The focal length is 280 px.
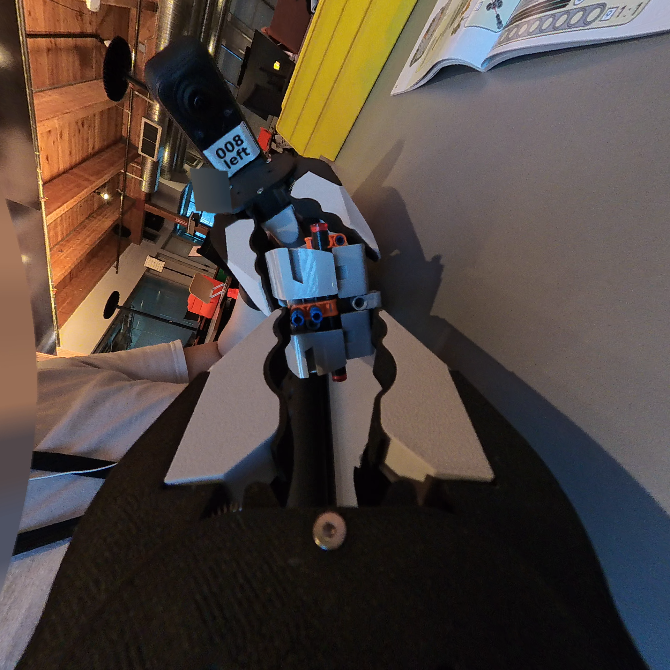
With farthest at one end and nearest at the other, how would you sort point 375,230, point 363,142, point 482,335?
point 363,142 > point 375,230 > point 482,335

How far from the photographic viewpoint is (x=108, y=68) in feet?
6.512

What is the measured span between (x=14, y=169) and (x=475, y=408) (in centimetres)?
412.6

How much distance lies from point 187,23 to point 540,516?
7.349m

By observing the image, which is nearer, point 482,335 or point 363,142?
point 482,335

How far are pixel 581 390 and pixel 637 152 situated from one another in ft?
0.277

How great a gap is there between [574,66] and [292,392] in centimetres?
25.9

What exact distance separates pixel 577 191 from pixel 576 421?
0.289 feet

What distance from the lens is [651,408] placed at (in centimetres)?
7.5

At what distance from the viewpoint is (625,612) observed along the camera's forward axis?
0.068m

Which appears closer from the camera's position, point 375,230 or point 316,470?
point 316,470

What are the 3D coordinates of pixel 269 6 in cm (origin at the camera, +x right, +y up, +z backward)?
(-114.9, 580.9, -496.4)

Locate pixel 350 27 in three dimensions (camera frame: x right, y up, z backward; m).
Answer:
(0.020, 0.390, -0.356)

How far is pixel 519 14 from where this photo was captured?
6.19 inches

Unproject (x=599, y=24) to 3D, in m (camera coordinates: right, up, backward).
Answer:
(0.111, 0.130, -0.118)

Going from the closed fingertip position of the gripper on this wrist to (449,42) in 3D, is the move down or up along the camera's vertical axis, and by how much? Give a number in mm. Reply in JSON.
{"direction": "up", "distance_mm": 198}

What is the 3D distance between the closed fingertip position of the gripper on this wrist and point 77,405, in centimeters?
33.8

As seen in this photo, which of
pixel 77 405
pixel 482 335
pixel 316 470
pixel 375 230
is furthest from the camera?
pixel 77 405

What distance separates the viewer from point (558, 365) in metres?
0.097

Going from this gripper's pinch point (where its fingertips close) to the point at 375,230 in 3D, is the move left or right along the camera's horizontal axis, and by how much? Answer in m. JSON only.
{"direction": "right", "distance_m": 0.039}

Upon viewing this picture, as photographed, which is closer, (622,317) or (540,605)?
(540,605)

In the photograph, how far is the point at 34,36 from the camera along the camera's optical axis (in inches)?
119.53

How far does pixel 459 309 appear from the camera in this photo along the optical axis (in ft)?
0.470

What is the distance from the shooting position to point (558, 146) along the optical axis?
0.123 m

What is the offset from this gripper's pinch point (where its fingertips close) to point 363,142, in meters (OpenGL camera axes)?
(0.039, 0.240, -0.216)

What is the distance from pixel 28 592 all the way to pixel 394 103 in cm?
55.2

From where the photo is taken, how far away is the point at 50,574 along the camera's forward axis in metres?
0.224
